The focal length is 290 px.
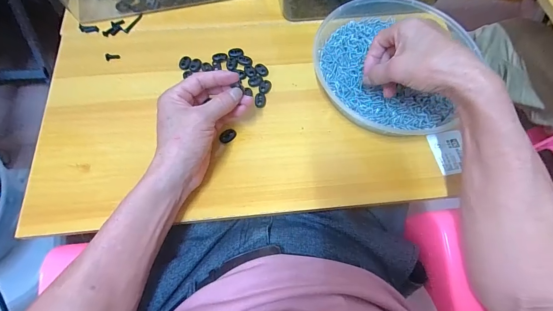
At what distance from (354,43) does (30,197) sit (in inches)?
17.85

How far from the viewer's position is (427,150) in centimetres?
39.2

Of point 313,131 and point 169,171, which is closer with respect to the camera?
point 169,171

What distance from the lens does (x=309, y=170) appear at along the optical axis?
373 mm

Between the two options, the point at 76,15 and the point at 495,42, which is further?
the point at 495,42

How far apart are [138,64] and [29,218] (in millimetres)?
236

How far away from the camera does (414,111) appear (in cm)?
38.6

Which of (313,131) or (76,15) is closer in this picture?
(313,131)

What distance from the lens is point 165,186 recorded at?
0.291m

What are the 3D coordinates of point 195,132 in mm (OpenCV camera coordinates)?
(-82, -23, 297)

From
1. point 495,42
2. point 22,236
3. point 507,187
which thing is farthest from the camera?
point 495,42

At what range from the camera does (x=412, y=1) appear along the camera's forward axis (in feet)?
1.439

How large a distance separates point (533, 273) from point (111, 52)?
558 millimetres

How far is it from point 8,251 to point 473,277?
69.8 centimetres

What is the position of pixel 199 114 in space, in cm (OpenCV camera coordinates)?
(-8.0, -4.2, 30.5)

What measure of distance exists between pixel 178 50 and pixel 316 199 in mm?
300

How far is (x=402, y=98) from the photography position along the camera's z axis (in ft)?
1.283

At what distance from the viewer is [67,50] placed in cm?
42.6

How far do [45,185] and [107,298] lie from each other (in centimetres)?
16.0

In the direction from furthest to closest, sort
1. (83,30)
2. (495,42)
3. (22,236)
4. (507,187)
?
(495,42) → (83,30) → (22,236) → (507,187)

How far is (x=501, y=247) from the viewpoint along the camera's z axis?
0.919ft

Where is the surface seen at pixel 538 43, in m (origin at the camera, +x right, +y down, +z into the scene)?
(0.525, -0.225, 0.591)

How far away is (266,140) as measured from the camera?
1.264 ft
